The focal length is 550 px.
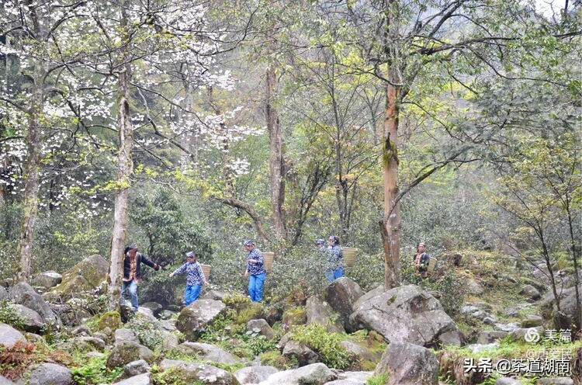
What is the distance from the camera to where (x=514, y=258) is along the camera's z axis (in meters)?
18.5

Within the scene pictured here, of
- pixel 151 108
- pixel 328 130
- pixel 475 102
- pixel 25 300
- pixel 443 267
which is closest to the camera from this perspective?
pixel 25 300

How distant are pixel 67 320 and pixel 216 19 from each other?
8.71 meters

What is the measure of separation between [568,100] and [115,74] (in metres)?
9.18

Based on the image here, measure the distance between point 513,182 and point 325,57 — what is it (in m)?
7.01

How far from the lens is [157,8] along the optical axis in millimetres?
10734

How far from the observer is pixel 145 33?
10727 millimetres

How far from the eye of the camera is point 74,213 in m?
15.4

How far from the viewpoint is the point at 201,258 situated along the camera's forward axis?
690 inches

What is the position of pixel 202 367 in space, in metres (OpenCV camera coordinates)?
(-1.07, 2.10, 6.66)

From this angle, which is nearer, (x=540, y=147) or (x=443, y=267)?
(x=540, y=147)

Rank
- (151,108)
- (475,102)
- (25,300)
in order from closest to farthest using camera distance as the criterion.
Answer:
(25,300) → (475,102) → (151,108)

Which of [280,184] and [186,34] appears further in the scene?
[280,184]

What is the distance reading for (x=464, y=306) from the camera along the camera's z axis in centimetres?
1313

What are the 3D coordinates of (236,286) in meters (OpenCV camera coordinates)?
(-1.50, 2.58, 15.20)

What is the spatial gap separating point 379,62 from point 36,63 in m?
7.50

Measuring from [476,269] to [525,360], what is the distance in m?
10.9

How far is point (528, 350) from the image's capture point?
23.1 feet

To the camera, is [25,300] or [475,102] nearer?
[25,300]

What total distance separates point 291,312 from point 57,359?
595 centimetres

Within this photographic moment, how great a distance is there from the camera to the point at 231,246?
58.1ft

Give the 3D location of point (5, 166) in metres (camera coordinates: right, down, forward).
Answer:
(-8.22, -0.75, 15.95)

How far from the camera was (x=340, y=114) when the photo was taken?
17.8 metres
